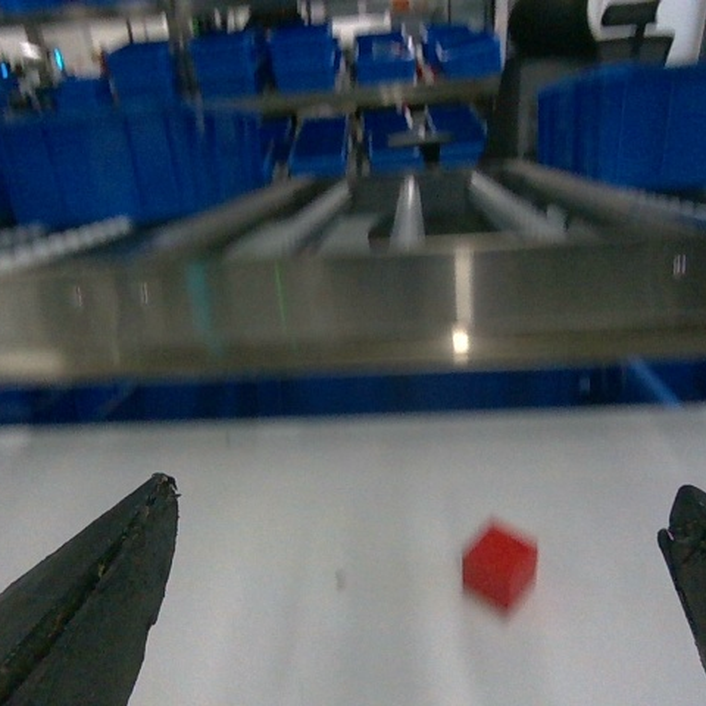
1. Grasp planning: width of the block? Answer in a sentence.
I'd say 49 mm.
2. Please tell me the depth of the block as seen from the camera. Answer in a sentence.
That's 352 mm.
